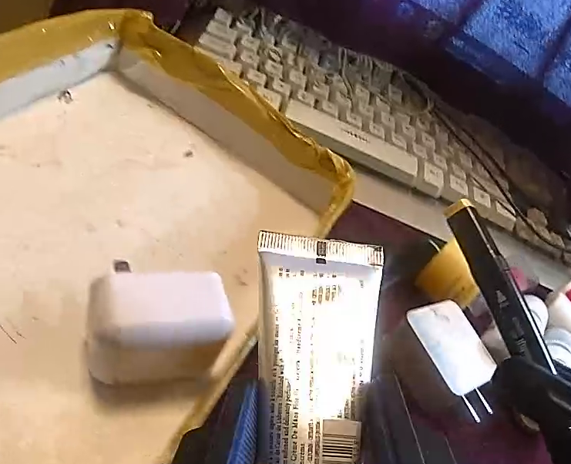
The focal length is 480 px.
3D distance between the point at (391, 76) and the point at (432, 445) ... 0.346m
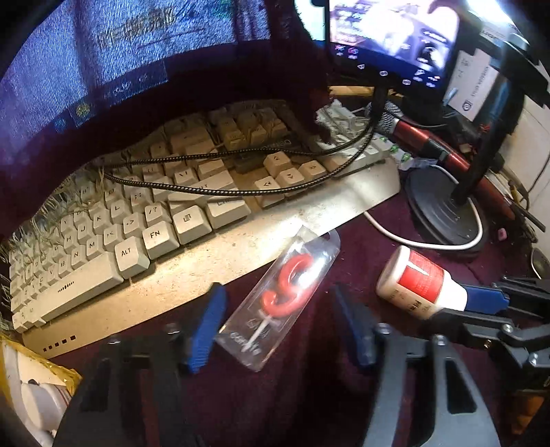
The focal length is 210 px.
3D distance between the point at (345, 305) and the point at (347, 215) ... 0.081m
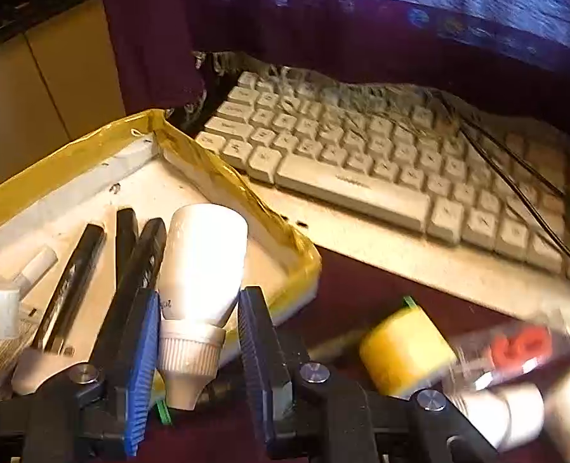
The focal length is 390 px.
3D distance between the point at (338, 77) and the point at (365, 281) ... 0.148m
